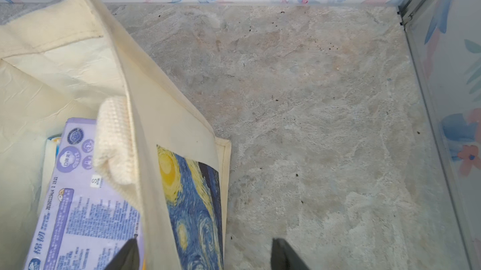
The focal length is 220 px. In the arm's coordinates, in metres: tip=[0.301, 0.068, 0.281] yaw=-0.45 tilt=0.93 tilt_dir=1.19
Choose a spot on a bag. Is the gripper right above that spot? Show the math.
Bag: at (38, 70)
Going straight down, the gripper lands at: (227, 246)
Error right in the image ≈ -0.176 m
Error up in the image ≈ 0.145 m
Image right, in the arm's axes = (cos(yaw), sin(yaw)) = (cos(-0.45), sin(-0.45)) = (0.900, -0.435)
Image up, in the arm's axes = (-sin(yaw), cos(yaw)) = (0.435, 0.900)
Move = error right × image right + error up × image up = -0.176 × (0.900, -0.435) + 0.145 × (0.435, 0.900) = (-0.095, 0.207) m
Goal = tip + move = (0.301, 0.068) + (-0.095, 0.207) = (0.206, 0.275) m
Length of the move = √((-0.095)² + 0.207²) = 0.228 m
Lined up (within 0.02 m)? 0.228 ≥ 0.02, so no
